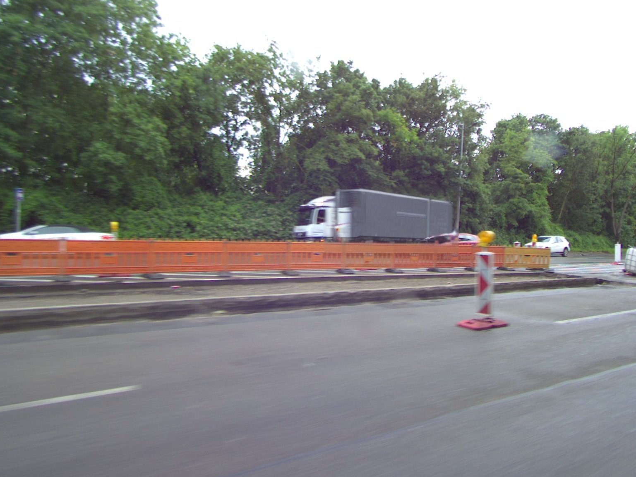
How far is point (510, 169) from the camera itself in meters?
39.6

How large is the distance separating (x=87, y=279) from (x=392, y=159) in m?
28.1

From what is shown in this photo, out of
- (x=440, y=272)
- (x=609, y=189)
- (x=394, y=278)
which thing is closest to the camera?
(x=394, y=278)

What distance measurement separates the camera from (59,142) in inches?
903

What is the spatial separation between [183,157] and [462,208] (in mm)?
23072

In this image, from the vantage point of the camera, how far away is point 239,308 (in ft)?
28.2

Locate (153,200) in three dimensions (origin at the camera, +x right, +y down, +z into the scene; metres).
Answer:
(-10.01, -2.20, 25.12)

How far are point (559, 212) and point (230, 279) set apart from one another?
53.1 m

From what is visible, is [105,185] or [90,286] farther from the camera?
[105,185]

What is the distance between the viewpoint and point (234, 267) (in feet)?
43.3

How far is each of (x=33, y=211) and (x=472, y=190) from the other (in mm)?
30739

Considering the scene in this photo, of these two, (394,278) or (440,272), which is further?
(440,272)

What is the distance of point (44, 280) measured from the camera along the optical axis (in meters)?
10.7

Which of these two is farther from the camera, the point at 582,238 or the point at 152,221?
the point at 582,238

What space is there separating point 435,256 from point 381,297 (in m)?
7.38

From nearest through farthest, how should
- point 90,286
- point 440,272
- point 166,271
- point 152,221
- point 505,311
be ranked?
point 505,311, point 90,286, point 166,271, point 440,272, point 152,221

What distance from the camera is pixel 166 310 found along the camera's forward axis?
25.7ft

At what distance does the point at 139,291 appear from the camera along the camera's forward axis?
415 inches

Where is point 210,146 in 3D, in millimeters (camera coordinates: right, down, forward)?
(-7680, -6350, 29457)

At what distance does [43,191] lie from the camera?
22.3m

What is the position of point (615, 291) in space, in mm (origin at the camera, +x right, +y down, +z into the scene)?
(8681, 1472, 11624)

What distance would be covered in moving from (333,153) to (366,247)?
18.7 meters

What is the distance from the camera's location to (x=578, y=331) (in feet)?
21.6
